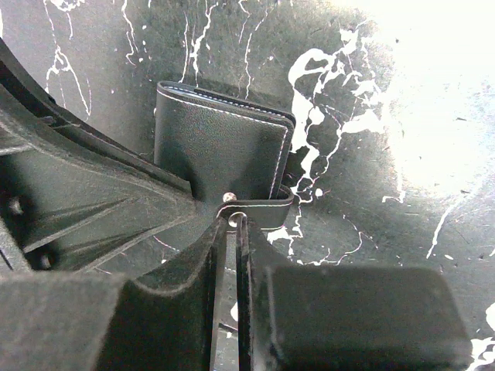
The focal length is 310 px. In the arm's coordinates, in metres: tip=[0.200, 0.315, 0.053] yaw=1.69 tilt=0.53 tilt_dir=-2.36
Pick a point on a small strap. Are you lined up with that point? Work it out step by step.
Small strap: at (268, 212)
Where the gripper would land: (234, 218)
Gap right in the image ≈ 0.015 m
Gap up in the image ≈ 0.000 m
Image right, in the arm's axes = (cos(yaw), sin(yaw)) = (cos(1.69), sin(1.69)) = (-0.119, 0.993)
Image up, in the arm's axes = (-sin(yaw), cos(yaw)) = (-0.993, -0.119)
Move = gap right * image right + gap up * image up = 0.015 * (-0.119, 0.993) + 0.000 * (-0.993, -0.119) = (-0.002, 0.015) m
Goal = tip + move = (0.200, 0.315) + (-0.002, 0.015) = (0.198, 0.330) m
Distance to move = sqrt((-0.002)^2 + 0.015^2) = 0.015 m
Lined up (within 0.02 m)? 0.015 < 0.02, so yes
